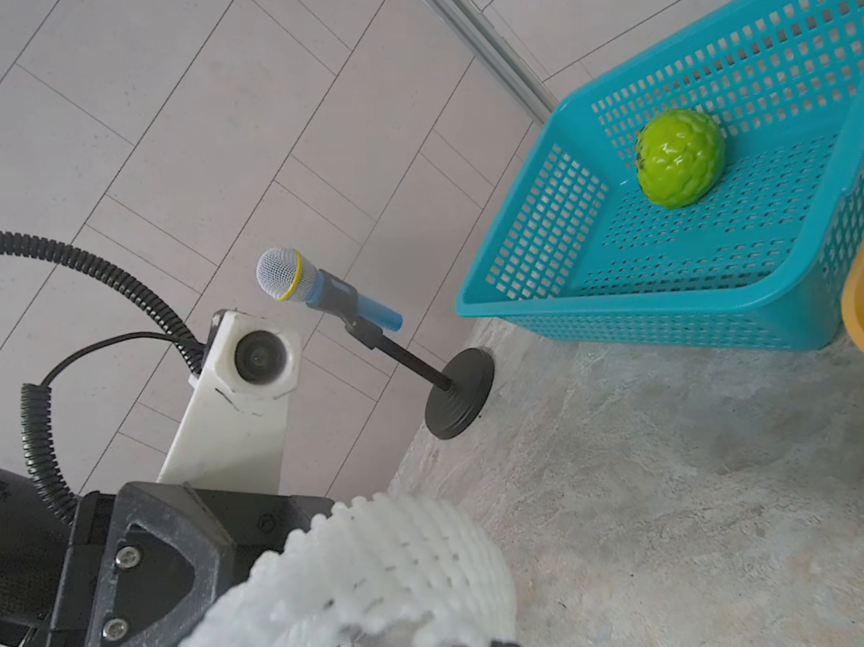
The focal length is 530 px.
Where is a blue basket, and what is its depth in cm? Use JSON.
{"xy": [594, 265], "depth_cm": 57.5}
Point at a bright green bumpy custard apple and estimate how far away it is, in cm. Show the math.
Location: (678, 146)
Opposite edges: (637, 158), (724, 158)
Apparent span = 724 - 637 = 87 px
Real span ≈ 7.3 cm
Depth = focal length * real span / apparent span = 530 * 7.3 / 87 = 44.5 cm
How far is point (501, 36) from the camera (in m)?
0.741
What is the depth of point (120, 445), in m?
0.623
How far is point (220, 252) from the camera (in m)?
0.649
